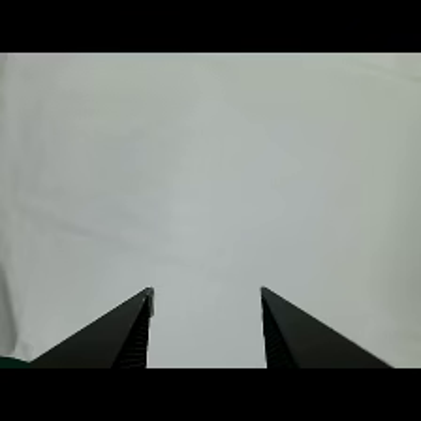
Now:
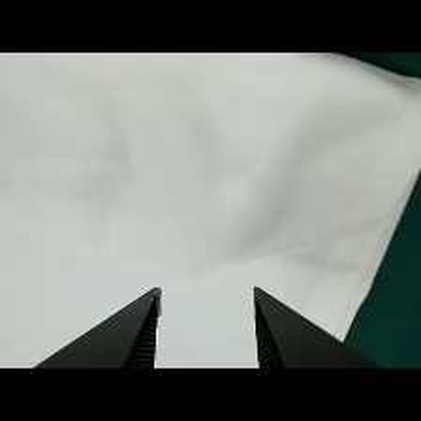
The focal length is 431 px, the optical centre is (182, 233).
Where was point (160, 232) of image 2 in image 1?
[253, 157]
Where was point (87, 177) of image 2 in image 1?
[200, 114]
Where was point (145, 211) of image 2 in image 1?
[242, 140]
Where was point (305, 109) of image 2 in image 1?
out of view
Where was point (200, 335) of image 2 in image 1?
[279, 254]
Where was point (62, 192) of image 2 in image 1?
[179, 127]
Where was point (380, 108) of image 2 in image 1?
out of view
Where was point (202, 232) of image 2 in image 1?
[287, 156]
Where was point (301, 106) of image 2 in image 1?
out of view
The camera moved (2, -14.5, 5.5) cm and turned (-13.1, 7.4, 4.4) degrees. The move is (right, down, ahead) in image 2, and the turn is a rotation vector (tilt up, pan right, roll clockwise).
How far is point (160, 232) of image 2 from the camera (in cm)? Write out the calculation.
Same point in image 1: (253, 157)
Lens distortion: small
With the camera's turn undone = (253, 157) rotated by (13.1, -7.4, -4.4) degrees = (189, 47)
Parallax in y = 47 - 232 = -185 px
Pixels from centre = 47 - 233 = -186 px
Depth = (focal length * move down - pixels from centre * move ahead) / parallax = (431 * (-14.5) - (-186) * 5.5) / (-185) = (-6249.5 - (-1023)) / (-185) = -5226.5 / (-185) = 28.3 cm
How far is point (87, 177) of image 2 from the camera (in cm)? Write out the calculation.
Same point in image 1: (200, 114)
Lens distortion: small
With the camera's turn undone = (200, 114) rotated by (13.1, -7.4, -4.4) degrees = (129, -1)
Parallax in y = -1 - 177 = -178 px
Pixels from centre = -1 - 233 = -234 px
Depth = (focal length * move down - pixels from centre * move ahead) / parallax = (431 * (-14.5) - (-234) * 5.5) / (-178) = (-6249.5 - (-1287)) / (-178) = -4962.5 / (-178) = 27.9 cm
